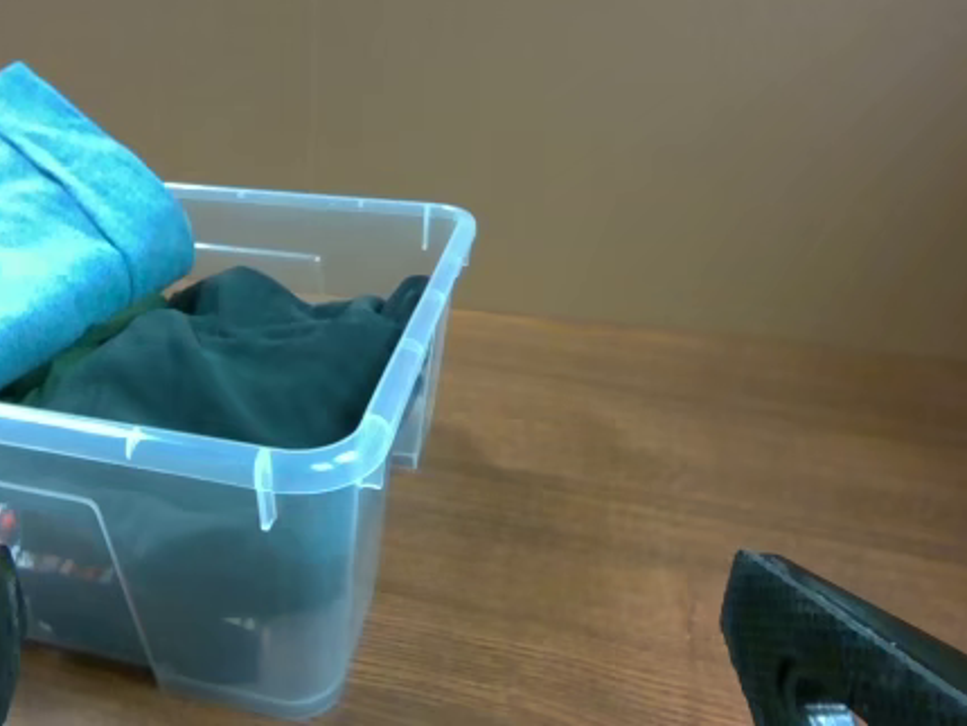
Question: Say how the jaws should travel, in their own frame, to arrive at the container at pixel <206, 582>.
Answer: Left: 6.5 cm / down: 11.6 cm / forward: 11.7 cm.

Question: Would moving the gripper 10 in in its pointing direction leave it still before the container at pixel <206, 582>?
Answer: No.

